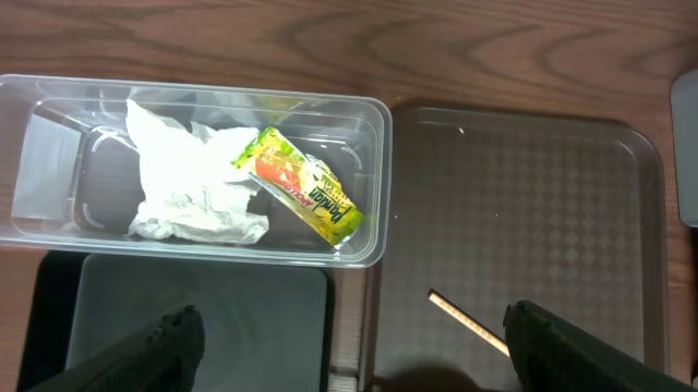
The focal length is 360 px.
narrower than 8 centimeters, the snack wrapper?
yes
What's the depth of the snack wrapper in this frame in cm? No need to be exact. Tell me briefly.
The snack wrapper sits about 35 centimeters away.
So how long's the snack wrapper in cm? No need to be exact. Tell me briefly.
Approximately 13 centimeters.
